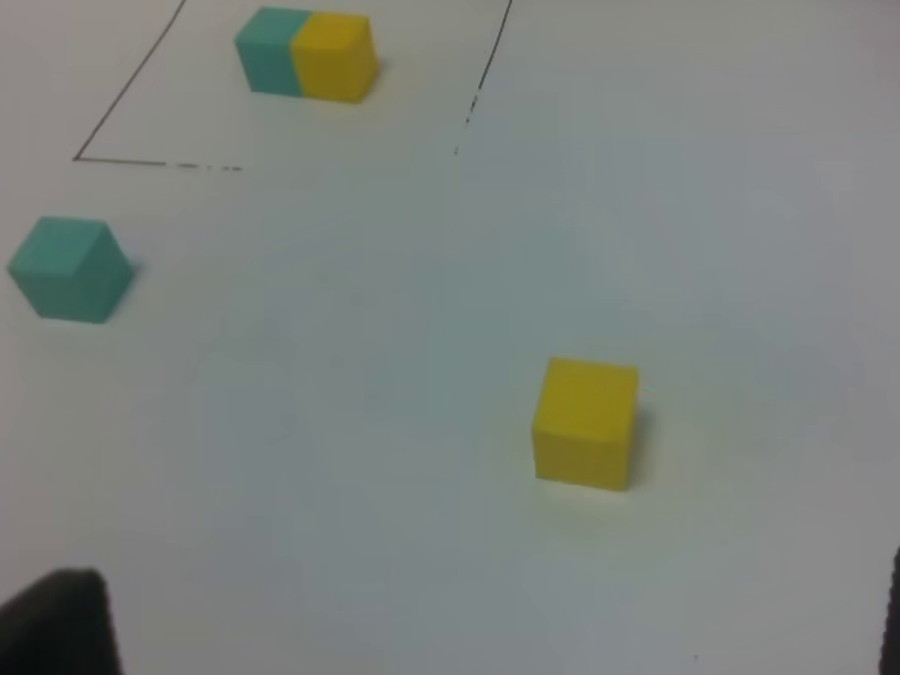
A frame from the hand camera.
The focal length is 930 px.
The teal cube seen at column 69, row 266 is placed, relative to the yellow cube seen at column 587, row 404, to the left in this shot.
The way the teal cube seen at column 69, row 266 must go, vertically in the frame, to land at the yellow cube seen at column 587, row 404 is down.
